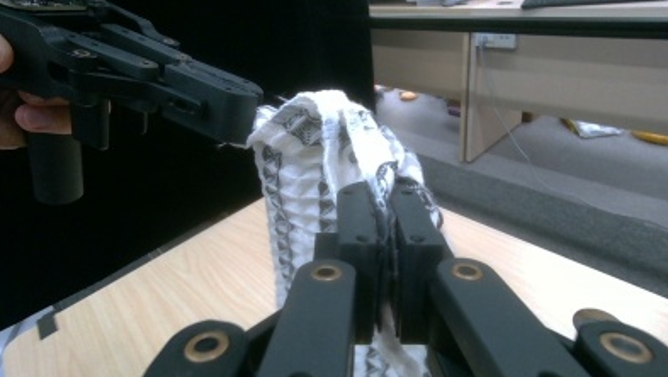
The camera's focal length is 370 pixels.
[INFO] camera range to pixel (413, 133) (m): 2.2
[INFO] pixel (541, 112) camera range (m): 1.5
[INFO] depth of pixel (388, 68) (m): 2.0
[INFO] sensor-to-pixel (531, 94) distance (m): 1.5
